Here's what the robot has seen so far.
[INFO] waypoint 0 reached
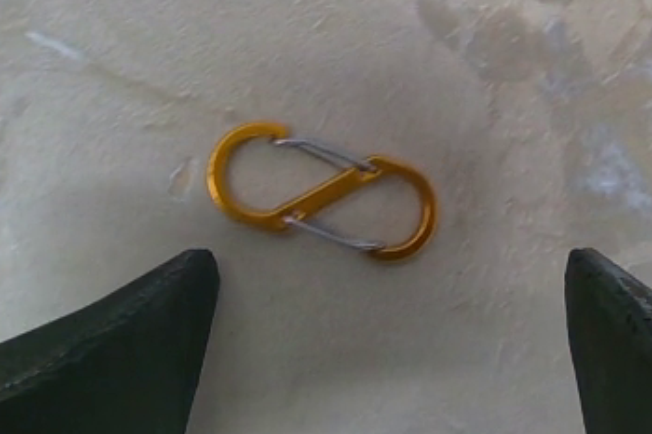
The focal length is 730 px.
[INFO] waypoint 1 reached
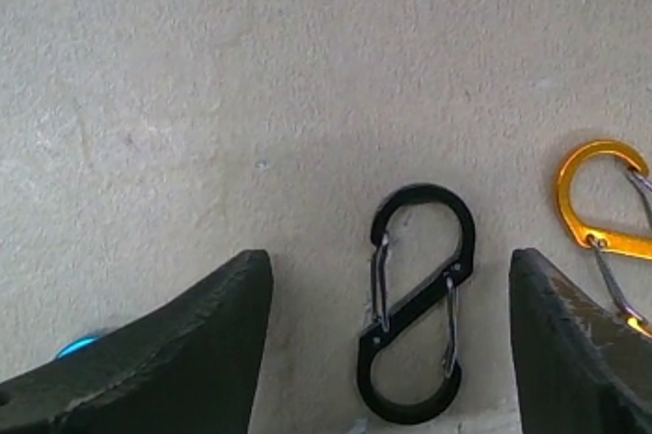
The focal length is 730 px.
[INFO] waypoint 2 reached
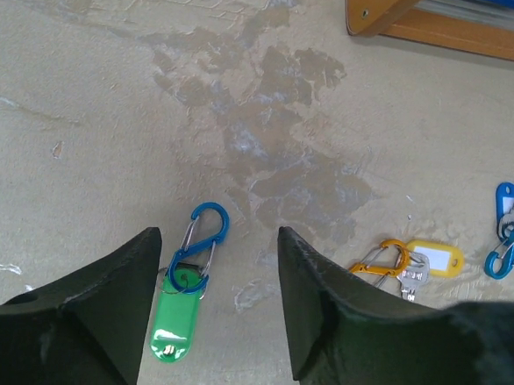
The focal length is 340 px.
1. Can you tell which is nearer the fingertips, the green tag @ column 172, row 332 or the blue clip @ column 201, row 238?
The blue clip
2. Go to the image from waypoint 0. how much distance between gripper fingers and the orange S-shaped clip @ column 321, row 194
2.4 cm
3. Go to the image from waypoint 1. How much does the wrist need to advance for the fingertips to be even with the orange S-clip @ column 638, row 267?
0.8 cm
